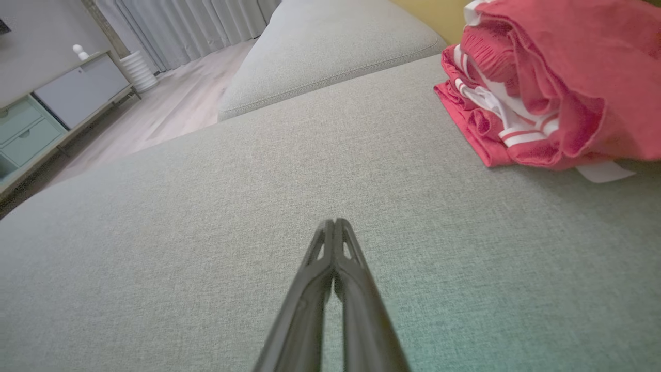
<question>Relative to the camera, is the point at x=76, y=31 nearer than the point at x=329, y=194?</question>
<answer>no</answer>
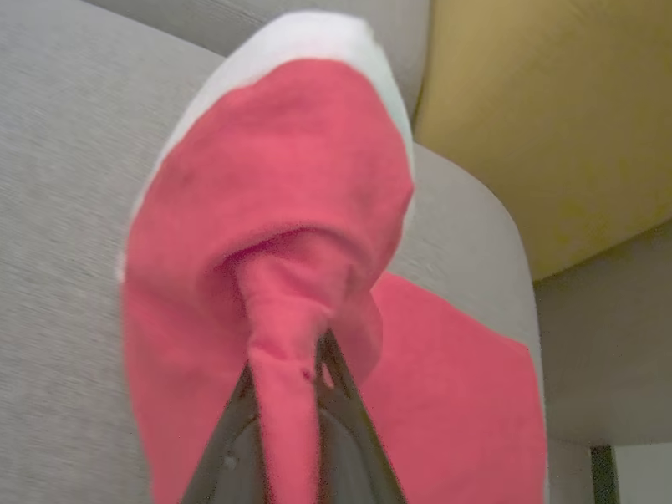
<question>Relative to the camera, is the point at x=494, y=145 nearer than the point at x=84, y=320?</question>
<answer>no</answer>
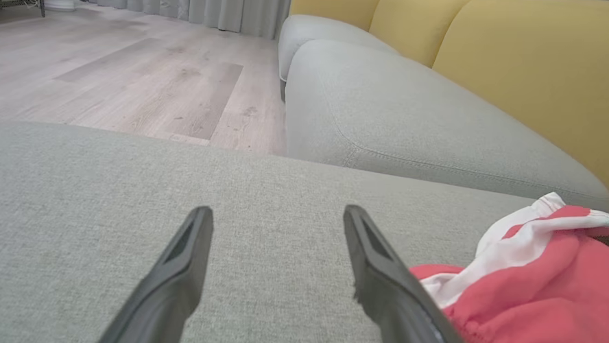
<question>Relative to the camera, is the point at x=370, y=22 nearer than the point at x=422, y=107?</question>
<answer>no</answer>
